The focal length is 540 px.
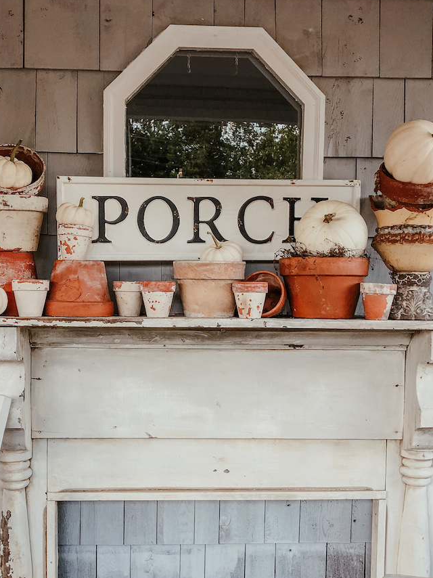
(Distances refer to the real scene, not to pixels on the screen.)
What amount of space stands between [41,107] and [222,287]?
2.65ft

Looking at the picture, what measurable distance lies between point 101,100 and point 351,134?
2.52 ft

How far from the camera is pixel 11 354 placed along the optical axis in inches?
50.5

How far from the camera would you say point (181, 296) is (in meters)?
1.41

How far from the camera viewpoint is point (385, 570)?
1.52 metres

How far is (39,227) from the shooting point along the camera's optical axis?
1502mm

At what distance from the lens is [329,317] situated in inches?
53.9

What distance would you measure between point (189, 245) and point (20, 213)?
485 mm

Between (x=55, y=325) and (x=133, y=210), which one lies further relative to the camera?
(x=133, y=210)

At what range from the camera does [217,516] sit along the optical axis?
1.71 meters

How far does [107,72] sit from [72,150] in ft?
0.85

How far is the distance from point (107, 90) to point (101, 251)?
48 centimetres

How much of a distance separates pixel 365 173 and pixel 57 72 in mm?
984

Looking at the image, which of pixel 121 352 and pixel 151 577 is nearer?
pixel 121 352

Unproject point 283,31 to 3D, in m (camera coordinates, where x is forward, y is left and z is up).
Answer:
(1.67, -0.20, 0.78)

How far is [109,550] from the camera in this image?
1.68 meters

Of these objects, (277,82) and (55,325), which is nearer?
(55,325)

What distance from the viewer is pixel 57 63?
1612mm

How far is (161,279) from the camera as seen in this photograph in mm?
1645

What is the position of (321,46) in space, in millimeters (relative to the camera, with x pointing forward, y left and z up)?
(1688, -320, 741)

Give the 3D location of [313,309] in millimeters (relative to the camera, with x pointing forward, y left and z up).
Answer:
(1369, -242, -52)
